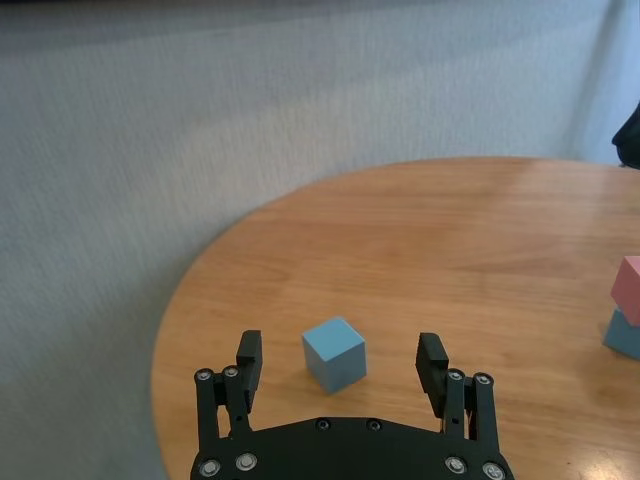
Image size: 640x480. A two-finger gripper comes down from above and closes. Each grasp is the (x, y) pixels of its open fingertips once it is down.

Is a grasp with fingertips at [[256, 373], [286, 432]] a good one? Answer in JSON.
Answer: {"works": false, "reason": "misses"}

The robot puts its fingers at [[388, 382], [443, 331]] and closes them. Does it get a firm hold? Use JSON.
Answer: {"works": false, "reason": "misses"}

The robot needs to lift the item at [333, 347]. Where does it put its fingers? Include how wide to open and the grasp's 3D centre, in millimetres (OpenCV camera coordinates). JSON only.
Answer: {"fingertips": [[301, 382], [367, 345]], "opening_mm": 53, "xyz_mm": [13, 79, 259]}

